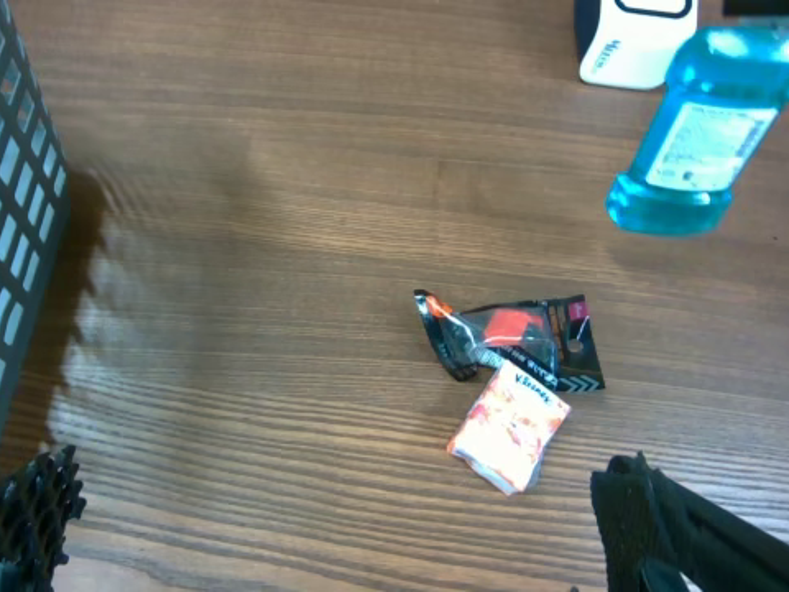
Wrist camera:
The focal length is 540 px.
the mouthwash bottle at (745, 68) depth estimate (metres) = 0.29
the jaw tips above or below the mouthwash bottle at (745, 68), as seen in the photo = below
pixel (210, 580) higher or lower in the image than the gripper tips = lower
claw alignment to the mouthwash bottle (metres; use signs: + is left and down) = -0.23, -0.06
